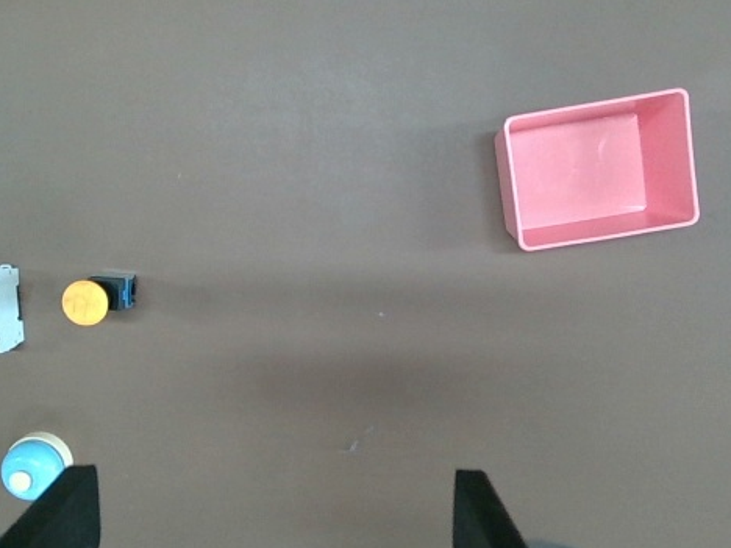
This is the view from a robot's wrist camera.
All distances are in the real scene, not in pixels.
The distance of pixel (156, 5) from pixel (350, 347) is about 36.3 cm.
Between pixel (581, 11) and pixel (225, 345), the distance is 44.5 cm.
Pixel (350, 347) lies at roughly 58.1 cm from the camera.
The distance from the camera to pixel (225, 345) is 57.8 cm.
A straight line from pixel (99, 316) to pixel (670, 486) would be 55.8 cm long.
